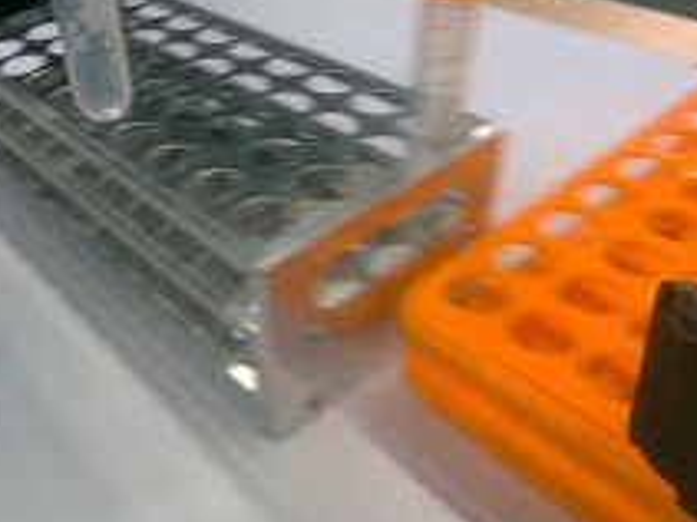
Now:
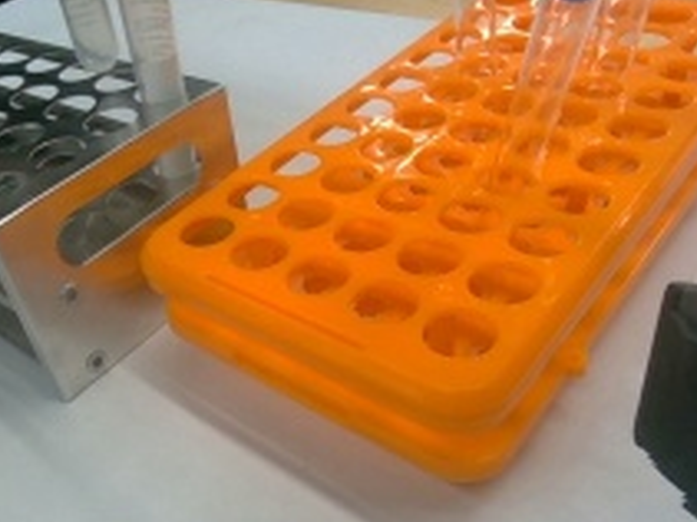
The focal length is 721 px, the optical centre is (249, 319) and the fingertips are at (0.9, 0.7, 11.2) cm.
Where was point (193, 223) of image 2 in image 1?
[456, 281]
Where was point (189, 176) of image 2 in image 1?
[449, 224]
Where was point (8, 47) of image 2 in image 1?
[244, 39]
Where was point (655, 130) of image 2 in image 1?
out of view
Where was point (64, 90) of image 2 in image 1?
[318, 104]
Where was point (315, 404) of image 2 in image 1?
[578, 509]
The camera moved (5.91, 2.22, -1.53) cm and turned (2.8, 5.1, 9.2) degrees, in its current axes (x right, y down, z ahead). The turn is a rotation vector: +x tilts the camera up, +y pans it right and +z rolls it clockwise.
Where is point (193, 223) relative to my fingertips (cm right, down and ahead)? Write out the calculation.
Same point in image 1: (456, 281)
Lens distortion: small
Corrected for the turn = (456, 281) rotated by (-2.8, -5.1, -9.2) degrees = (382, 290)
Shift in x = 382 − 193 = 189 px
Pixels from centre = 382 − 249 = 133 px
Depth = (focal length × move right − pixels from centre × move ahead) / shift = (721 × 5.91 − 133 × (-1.53)) / 189 = (4261.11 − (-203.49)) / 189 = 4464.6 / 189 = 23.6 cm
Right of the camera = (x − centre x) × depth / focal length = (193 − 249) × 23.6 / 721 = -1.8 cm
Down from the camera = (y − centre y) × depth / focal length = (223 − 319) × 23.6 / 721 = -3.1 cm
From the fingertips = (right, down, depth) − fingertips = (-1.8, -3.1, 23.6) − (0.9, 0.7, 11.2) = (-2.7, -3.8, 12.4) cm
Would closing now pinch that exact spot? no
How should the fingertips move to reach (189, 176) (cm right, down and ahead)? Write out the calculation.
Same point in image 1: (449, 224)
Lens distortion: small
Corrected for the turn = (449, 224) rotated by (-2.8, -5.1, -9.2) degrees = (366, 236)
Shift in x = 366 − 189 = 177 px
Pixels from centre = 366 − 249 = 117 px
Depth = (focal length × move right − pixels from centre × move ahead) / shift = (721 × 5.91 − 117 × (-1.53)) / 177 = (4261.11 − (-179.01)) / 177 = 4440.12 / 177 = 25.1 cm
Right of the camera = (x − centre x) × depth / focal length = (189 − 249) × 25.1 / 721 = -2.1 cm
Down from the camera = (y − centre y) × depth / focal length = (176 − 319) × 25.1 / 721 = -5.0 cm
From the fingertips = (right, down, depth) − fingertips = (-2.1, -5.0, 25.1) − (0.9, 0.7, 11.2) = (-3.0, -5.7, 13.9) cm
Would closing now pinch that exact spot? no
